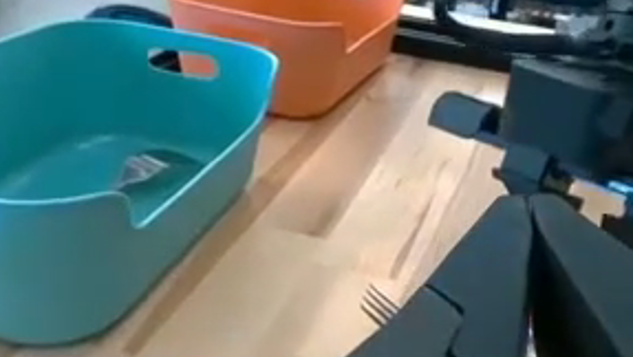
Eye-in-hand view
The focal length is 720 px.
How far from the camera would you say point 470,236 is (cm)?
It's about 8.7cm away.

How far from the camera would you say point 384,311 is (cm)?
It's about 35.6cm away.

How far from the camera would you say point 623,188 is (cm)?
It's about 28.8cm away.

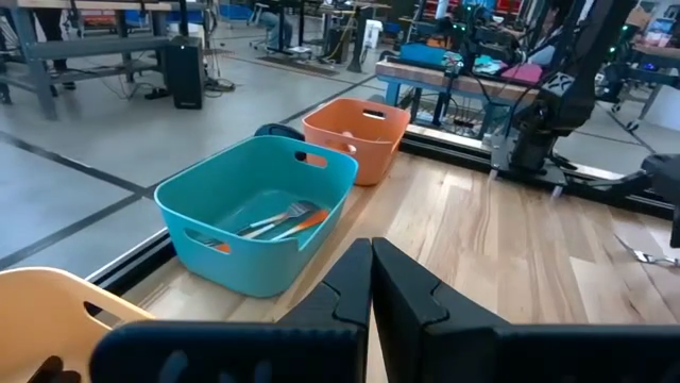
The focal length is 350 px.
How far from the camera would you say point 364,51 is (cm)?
It's about 532.1cm away.

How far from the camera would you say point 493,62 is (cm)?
It's about 162.7cm away.

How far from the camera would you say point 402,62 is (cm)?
It's about 173.2cm away.

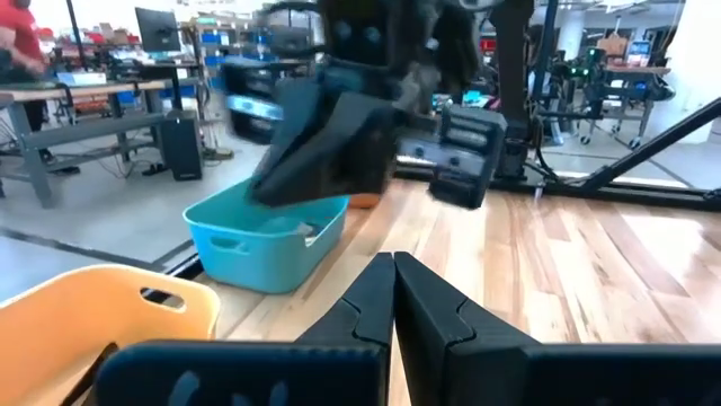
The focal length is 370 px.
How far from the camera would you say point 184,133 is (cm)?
It's about 332.7cm away.

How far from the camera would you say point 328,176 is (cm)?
It's about 18.9cm away.

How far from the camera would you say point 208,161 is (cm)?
It's about 393.9cm away.

